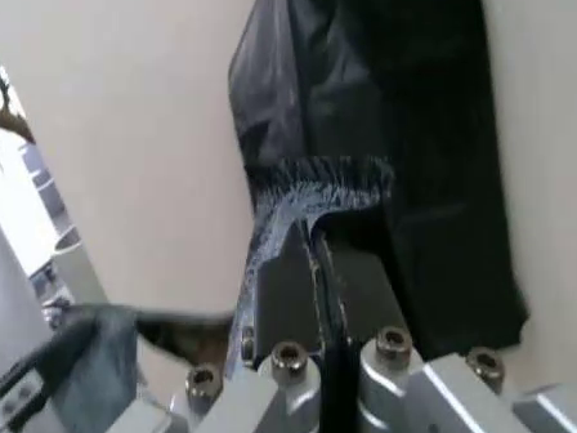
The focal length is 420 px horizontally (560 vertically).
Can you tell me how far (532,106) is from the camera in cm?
40.9

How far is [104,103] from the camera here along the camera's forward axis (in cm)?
62.7

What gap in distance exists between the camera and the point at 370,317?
0.102m

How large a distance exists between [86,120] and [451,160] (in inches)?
21.16

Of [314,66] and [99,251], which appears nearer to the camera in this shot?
[314,66]

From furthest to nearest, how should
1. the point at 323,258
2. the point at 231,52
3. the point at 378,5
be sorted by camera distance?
1. the point at 231,52
2. the point at 378,5
3. the point at 323,258

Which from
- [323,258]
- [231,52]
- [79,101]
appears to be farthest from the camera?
[79,101]

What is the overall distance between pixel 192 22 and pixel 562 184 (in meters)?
0.425

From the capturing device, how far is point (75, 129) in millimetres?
674

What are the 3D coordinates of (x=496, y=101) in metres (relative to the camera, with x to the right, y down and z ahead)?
(0.200, -0.083, 0.418)

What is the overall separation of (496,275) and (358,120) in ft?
0.609

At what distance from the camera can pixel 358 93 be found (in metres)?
0.416

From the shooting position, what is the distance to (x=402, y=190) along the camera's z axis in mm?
434

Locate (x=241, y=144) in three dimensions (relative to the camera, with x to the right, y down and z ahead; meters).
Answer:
(-0.055, -0.063, 0.496)

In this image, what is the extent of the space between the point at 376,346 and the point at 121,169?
64.6 cm

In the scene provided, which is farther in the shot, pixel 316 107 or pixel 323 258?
pixel 316 107

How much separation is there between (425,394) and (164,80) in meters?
0.551

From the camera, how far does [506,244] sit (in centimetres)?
43.2

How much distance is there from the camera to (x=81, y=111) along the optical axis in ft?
2.138

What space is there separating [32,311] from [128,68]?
101.2 cm

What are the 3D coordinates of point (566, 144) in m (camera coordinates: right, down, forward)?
(0.259, -0.050, 0.407)

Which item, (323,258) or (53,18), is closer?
(323,258)

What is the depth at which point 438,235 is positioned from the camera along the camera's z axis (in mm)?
440
